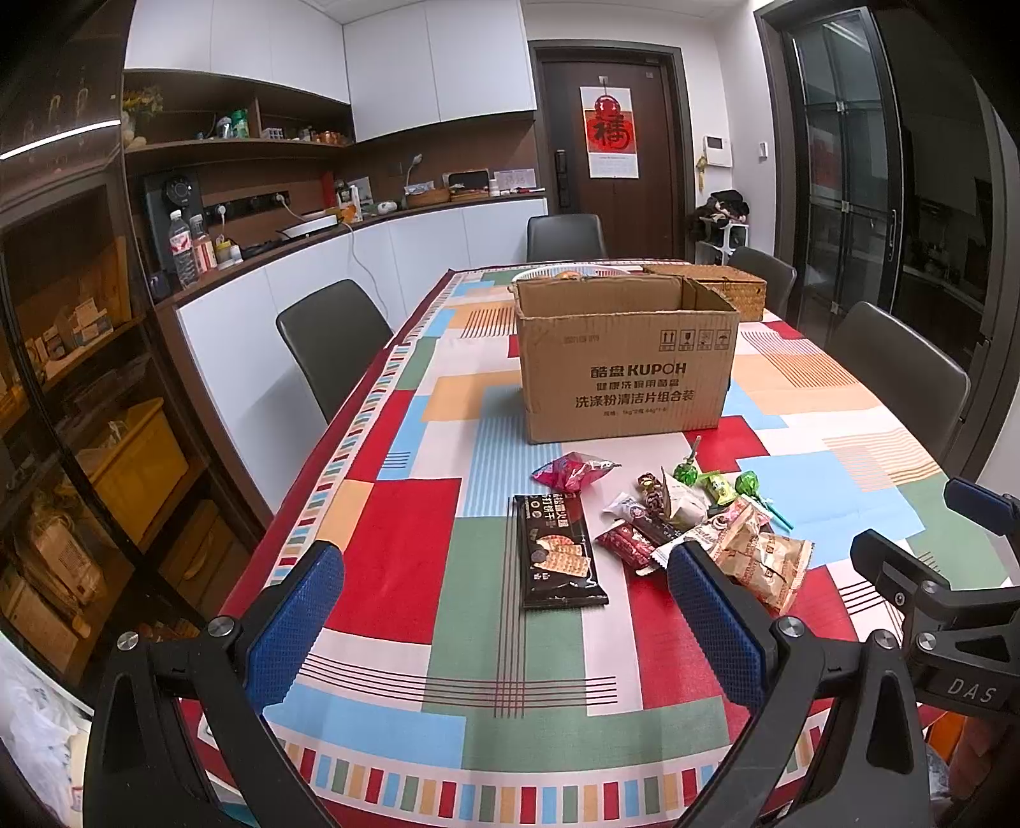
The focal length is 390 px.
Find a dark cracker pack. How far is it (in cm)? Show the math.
Position in the image: (558, 562)
Endpoints: (520, 553), (591, 547)
Span in the image = sqrt((591 - 520)^2 + (553 - 547)^2) = 71 px
Real span ≈ 5.8 cm
Distance from the camera = focal length * real span / span in the image = 390 * 5.8 / 71 = 31.9 cm
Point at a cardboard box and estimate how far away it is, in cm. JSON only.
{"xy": [618, 355], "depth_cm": 36.7}
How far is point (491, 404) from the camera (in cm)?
52.4
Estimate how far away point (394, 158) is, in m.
1.919
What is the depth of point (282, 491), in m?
1.091
